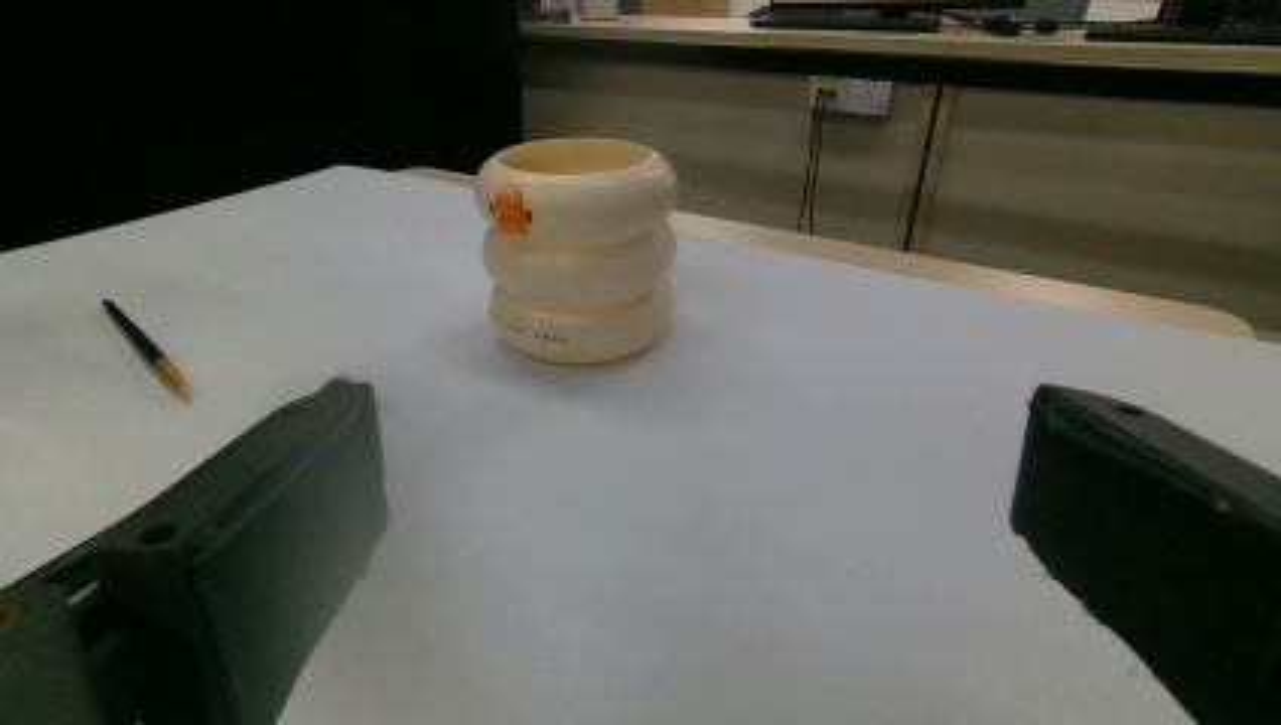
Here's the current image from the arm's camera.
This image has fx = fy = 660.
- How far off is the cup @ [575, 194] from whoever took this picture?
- Roughly 29.7cm
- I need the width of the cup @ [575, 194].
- Roughly 9.6cm
